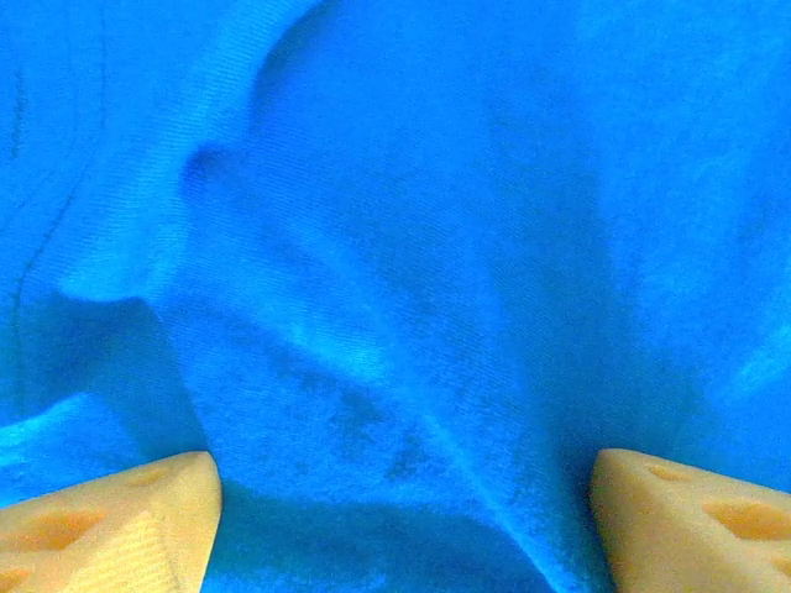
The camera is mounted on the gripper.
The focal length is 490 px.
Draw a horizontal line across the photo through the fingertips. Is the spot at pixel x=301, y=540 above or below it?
Below.

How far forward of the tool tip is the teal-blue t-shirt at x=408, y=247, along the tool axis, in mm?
11 mm forward.

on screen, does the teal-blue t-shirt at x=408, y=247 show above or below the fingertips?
Above.

